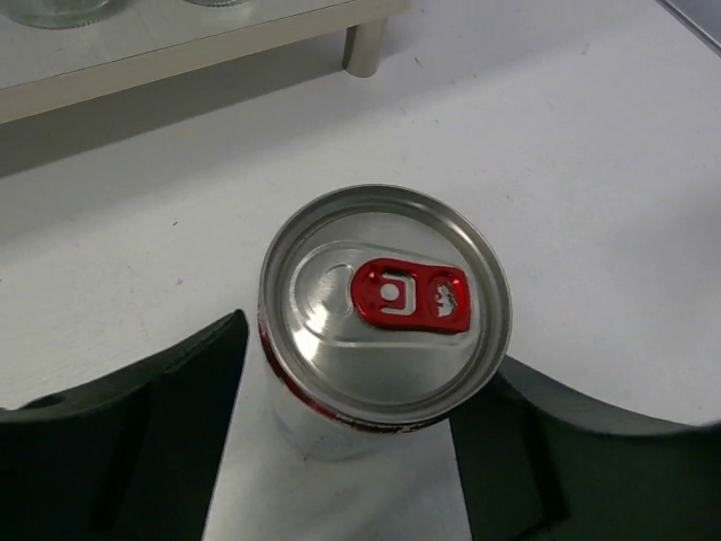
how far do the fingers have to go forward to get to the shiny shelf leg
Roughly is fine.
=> approximately 21 cm
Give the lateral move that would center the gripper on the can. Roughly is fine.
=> right: 1 cm
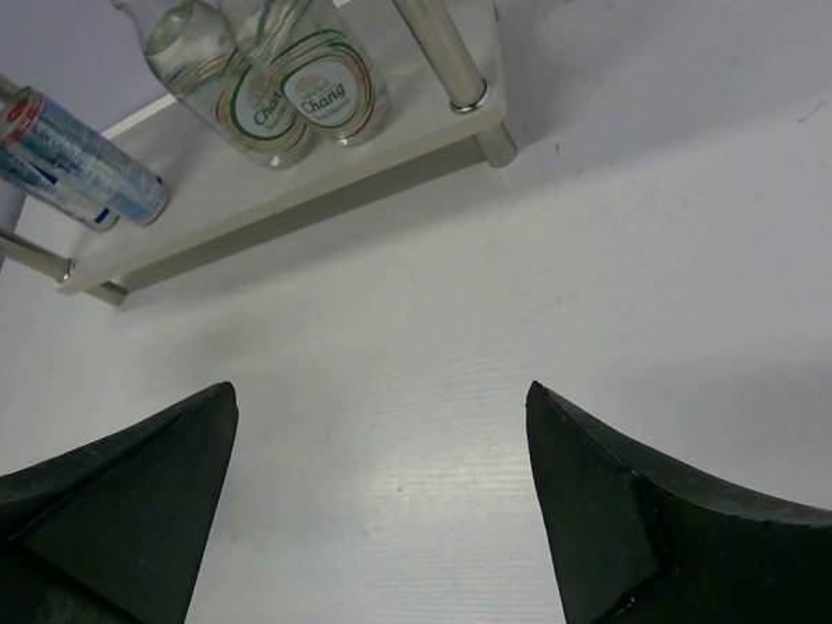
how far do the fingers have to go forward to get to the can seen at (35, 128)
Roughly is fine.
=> approximately 31 cm
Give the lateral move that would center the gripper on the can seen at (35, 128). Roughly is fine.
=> left: 28 cm
